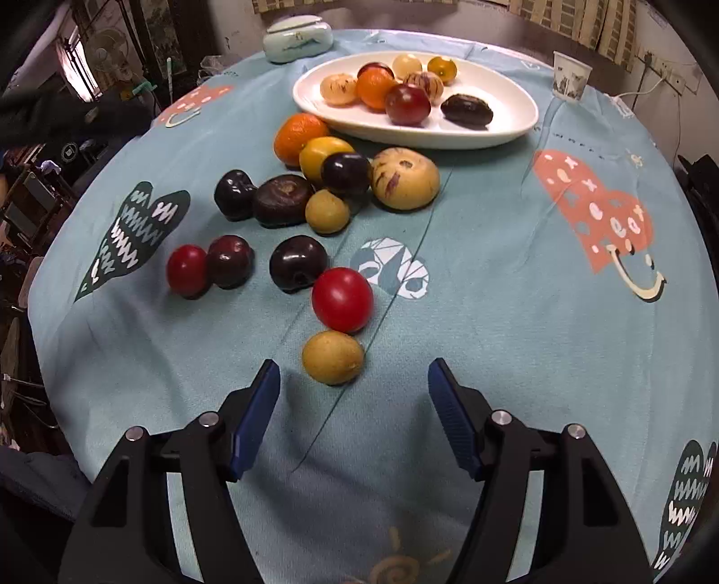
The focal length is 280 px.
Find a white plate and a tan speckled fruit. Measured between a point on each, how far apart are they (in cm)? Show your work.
White plate: at (515, 110), depth ≈ 20.6 cm
Tan speckled fruit: at (333, 357), depth ≈ 11.6 cm
Offset across the image ≈ 28.1 cm
Depth offset = 20.6 - 11.6 = 9.0 cm
Straight-line distance = √(offset across the image² + depth offset²) = √(28.1² + 9.0²) = 29.5 cm
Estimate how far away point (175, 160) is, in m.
0.240
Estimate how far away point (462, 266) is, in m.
0.152
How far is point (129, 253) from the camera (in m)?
0.184
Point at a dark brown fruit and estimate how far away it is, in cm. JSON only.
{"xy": [281, 199], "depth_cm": 16.3}
